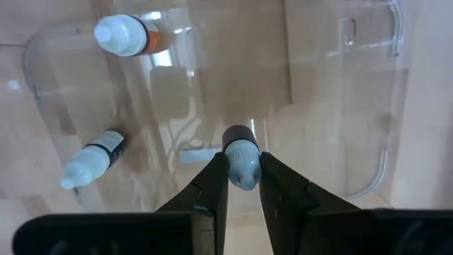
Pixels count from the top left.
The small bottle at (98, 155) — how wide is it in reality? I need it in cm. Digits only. 1.7
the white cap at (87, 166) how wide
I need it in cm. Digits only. 1.4
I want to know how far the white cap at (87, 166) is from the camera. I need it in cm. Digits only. 11.6
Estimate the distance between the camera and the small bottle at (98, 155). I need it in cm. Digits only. 12.3
